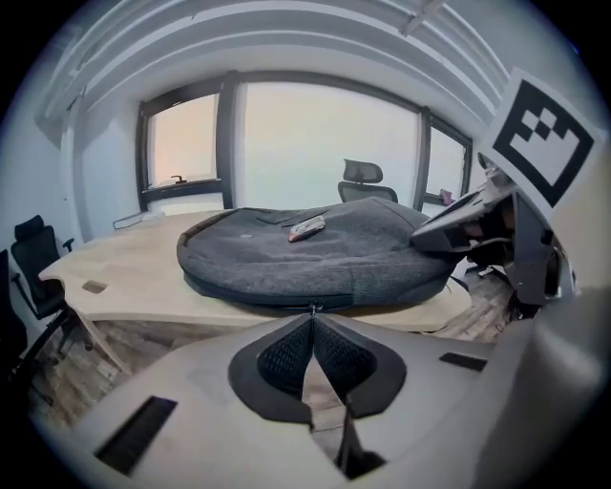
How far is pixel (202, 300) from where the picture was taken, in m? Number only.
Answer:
0.156
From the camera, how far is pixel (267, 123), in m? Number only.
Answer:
0.847
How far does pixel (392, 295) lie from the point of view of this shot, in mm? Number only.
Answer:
118
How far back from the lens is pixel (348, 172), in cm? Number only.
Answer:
89.5
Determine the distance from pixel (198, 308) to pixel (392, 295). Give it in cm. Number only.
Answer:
21.6
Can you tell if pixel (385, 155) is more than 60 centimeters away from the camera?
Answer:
Yes
